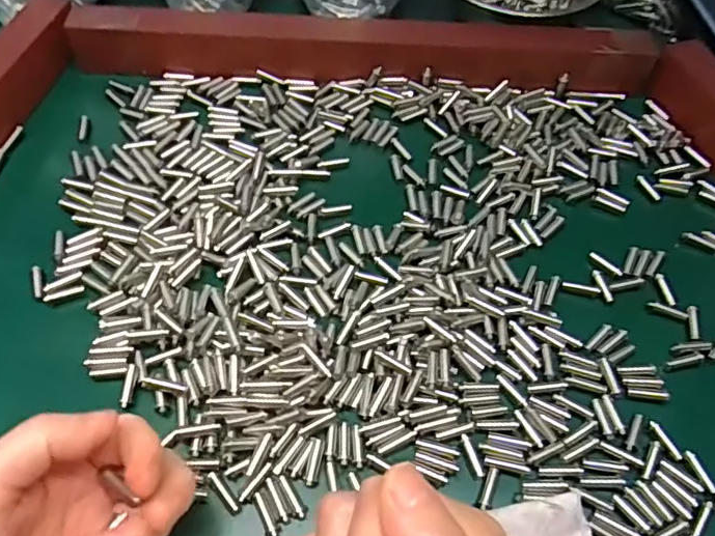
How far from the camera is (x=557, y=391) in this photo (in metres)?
0.30

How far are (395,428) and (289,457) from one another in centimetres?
5.3

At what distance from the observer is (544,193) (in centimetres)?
37.8

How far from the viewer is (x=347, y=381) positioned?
302mm

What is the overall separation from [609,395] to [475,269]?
9.6 centimetres

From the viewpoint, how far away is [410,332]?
31.8 centimetres

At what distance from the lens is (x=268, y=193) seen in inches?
14.50

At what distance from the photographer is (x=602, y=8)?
1.600 ft

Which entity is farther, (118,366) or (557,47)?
(557,47)

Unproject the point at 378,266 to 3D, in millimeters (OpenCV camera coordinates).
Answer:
(12, 0, 344)

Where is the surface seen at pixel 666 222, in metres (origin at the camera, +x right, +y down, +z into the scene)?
(0.187, -0.027, 0.367)

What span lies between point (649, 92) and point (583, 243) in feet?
0.48

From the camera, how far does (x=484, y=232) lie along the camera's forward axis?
357 mm

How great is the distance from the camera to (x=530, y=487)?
0.908ft

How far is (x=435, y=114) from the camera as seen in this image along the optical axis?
16.30 inches

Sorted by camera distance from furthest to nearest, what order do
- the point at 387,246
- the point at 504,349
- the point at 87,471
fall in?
the point at 387,246, the point at 504,349, the point at 87,471

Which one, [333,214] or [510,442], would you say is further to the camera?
[333,214]

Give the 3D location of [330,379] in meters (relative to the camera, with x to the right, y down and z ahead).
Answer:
(-0.014, 0.056, 0.301)

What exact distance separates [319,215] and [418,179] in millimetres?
69

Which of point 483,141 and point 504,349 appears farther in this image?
point 483,141

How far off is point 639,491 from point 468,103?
0.26 meters

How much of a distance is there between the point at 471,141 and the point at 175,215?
197 mm

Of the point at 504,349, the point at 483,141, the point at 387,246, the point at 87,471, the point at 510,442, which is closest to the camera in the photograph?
the point at 87,471
